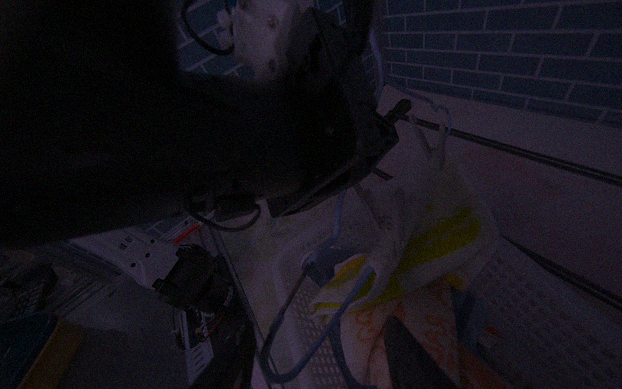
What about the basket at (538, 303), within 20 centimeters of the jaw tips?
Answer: No.
